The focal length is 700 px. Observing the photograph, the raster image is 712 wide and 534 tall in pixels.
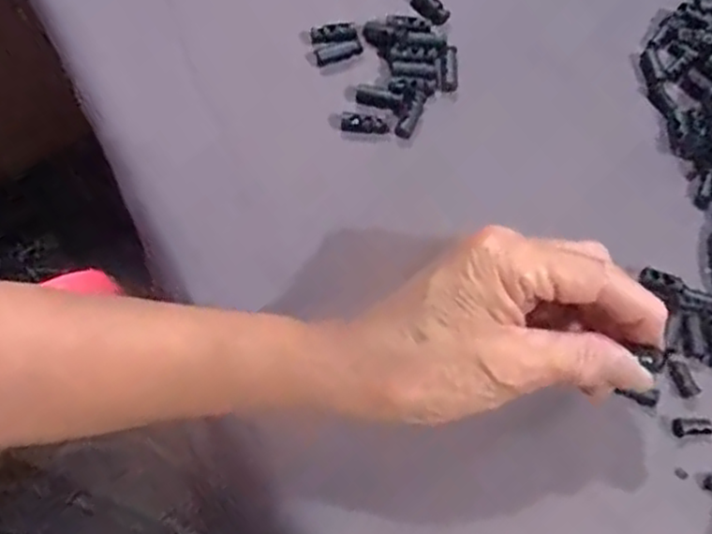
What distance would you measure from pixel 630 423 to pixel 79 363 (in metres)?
0.235

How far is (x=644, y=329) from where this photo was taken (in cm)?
26.7

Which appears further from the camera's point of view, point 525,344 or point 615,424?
point 615,424

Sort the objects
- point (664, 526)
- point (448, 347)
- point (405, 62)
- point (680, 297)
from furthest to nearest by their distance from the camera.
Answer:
point (405, 62) > point (680, 297) > point (664, 526) > point (448, 347)

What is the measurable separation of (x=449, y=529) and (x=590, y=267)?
126 mm

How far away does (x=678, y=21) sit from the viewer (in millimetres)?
384

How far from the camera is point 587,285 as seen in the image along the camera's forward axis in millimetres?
260

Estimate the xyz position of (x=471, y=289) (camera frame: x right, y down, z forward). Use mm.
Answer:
(42, 8, 255)

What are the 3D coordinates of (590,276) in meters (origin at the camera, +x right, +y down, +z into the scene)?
(0.087, 0.004, 0.259)

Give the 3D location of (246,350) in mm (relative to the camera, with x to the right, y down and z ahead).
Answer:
(-42, 32, 266)

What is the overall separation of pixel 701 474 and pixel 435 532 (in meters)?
0.120

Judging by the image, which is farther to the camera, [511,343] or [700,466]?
[700,466]

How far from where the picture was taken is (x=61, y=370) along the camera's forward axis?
273mm

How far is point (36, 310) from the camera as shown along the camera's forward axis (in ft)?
0.909

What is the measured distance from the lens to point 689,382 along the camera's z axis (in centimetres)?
31.7

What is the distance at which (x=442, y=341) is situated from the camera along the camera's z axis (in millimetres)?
253

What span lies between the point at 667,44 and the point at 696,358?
175mm

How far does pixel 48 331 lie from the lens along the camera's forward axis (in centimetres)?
27.4

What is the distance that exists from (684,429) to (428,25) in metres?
0.236

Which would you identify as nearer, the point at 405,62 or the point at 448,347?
the point at 448,347

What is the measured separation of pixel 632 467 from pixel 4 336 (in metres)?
0.267

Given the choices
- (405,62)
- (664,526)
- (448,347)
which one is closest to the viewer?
(448,347)

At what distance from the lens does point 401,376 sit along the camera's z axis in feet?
0.834
